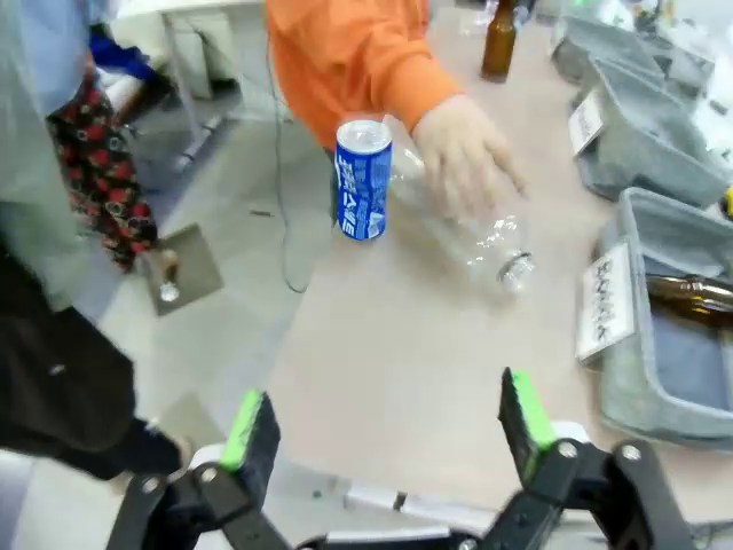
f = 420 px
Which is the more distant of the blue can at (x=363, y=180) and the point at (x=168, y=334)?
point at (x=168, y=334)
Which is more close to camera, the point at (x=247, y=458) or the point at (x=395, y=280)?
point at (x=247, y=458)
Estimate depth: the point at (x=83, y=135). (Unit: centimeters) Just the number.
92.6
How do the point at (x=435, y=484) and the point at (x=425, y=23) compare, which is closer to the camera?
point at (x=435, y=484)
The point at (x=687, y=488) is how far from the camera? (Unit: centimeters) Just the number.
28.3
